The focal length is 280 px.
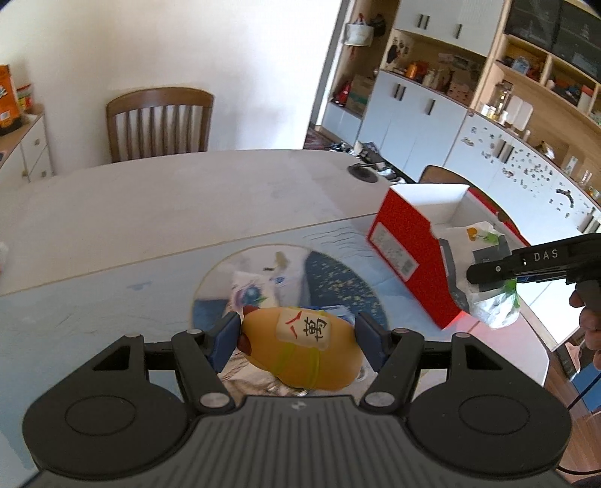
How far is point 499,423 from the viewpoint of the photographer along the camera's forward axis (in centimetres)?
4.1

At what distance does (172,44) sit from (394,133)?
2014 mm

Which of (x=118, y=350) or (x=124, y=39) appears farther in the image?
(x=124, y=39)

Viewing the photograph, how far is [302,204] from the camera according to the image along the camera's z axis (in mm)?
513

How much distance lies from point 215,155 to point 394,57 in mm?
2485

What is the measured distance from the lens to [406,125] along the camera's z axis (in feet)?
6.98

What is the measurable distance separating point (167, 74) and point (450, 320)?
1.22 m

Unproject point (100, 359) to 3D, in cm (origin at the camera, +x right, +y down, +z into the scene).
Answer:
(-6.3, 3.5, 6.9)

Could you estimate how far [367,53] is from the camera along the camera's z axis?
2.35 metres

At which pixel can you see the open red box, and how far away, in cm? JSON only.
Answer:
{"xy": [406, 244], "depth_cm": 39.9}

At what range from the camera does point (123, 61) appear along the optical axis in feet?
2.41

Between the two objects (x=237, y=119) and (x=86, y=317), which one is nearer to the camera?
(x=86, y=317)

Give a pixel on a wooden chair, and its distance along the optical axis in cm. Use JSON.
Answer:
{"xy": [157, 124], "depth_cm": 99.7}

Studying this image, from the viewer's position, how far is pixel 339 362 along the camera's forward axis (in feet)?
0.41

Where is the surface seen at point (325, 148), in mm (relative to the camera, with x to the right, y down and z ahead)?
(297, -1049, 2762)

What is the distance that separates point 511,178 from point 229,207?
1.93 metres

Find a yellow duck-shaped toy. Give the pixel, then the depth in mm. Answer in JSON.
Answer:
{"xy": [300, 347], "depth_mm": 127}

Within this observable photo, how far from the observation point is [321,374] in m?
0.12

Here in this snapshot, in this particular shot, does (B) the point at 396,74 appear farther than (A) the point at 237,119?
Yes

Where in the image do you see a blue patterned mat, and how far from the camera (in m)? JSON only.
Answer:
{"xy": [94, 300], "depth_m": 0.271}

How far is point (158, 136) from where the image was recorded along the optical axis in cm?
103.0
